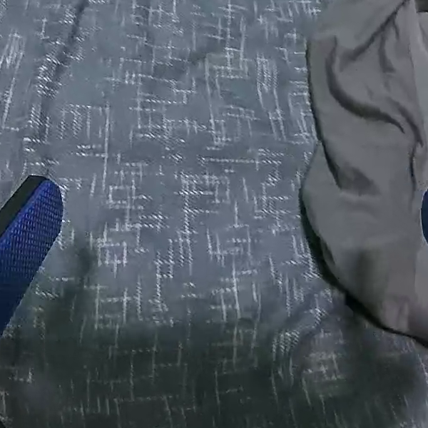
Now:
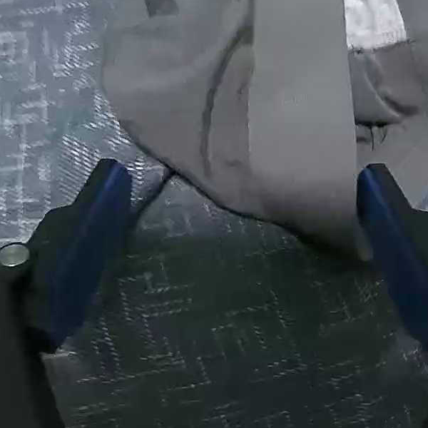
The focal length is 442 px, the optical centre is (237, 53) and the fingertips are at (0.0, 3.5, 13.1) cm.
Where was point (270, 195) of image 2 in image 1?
[416, 318]
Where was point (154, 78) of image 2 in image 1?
[358, 242]
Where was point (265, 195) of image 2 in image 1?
[412, 318]
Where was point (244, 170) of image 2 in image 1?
[402, 302]
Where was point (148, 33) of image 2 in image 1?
[350, 206]
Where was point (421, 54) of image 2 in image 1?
out of view
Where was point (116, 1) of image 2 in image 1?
[302, 164]
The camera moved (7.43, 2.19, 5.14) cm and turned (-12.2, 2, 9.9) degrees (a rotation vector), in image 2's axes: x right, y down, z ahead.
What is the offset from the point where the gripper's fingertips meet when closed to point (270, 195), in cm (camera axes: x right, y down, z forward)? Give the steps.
Match in image 1: (416, 318)
Lens distortion: too large to triangulate
Depth by eye ≈ 11.9 cm
Right of the camera ≈ 0.9 cm
Down from the camera ≈ 4.0 cm
From the fingertips = (right, down, depth) − fingertips = (0.9, 4.0, 11.9) − (0.0, 3.5, 13.1) = (0.9, 0.5, -1.2) cm
If I closed now, would that point be between the fingertips? yes
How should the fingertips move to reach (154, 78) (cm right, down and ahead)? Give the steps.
Match in image 1: (358, 242)
Lens distortion: too large to triangulate
Depth by eye ≈ 13.7 cm
Right of the camera = (x − centre x) × depth / focal length = (154 − 237) × 13.7 / 442 = -2.6 cm
Down from the camera = (y − centre y) × depth / focal length = (78 − 53) × 13.7 / 442 = 0.8 cm
From the fingertips = (right, down, depth) − fingertips = (-2.6, 0.8, 13.7) − (0.0, 3.5, 13.1) = (-2.6, -2.7, 0.6) cm
If I closed now, would that point be between the fingertips? no
